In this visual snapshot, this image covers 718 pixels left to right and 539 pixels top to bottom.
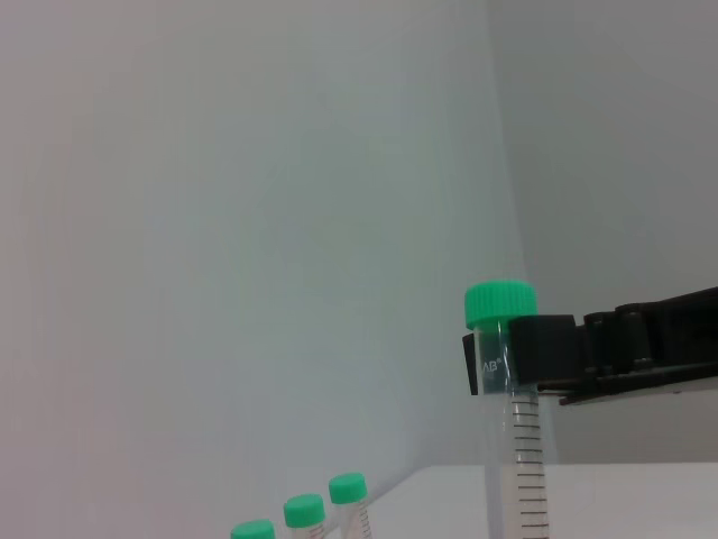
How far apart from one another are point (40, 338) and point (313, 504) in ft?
0.688

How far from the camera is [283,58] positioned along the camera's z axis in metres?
0.656

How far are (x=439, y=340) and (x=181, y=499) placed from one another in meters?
0.385

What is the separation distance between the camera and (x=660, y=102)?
31.90 inches

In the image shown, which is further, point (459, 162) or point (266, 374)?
point (459, 162)

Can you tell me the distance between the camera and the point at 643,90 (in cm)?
82.1

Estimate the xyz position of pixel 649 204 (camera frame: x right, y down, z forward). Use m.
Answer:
(0.354, -0.081, 0.822)

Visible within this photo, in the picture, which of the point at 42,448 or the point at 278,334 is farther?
the point at 278,334

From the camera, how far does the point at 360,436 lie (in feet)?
2.246

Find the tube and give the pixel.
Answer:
[522, 450]

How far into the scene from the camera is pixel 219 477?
540 mm

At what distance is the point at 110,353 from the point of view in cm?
48.0

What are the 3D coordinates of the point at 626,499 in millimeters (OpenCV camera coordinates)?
(236, 195, 594)

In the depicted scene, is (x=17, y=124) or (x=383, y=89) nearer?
(x=17, y=124)

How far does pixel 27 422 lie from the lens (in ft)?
1.416

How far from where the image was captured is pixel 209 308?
1.810 ft

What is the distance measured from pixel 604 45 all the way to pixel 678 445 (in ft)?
1.581

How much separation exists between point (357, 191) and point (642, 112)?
370 millimetres
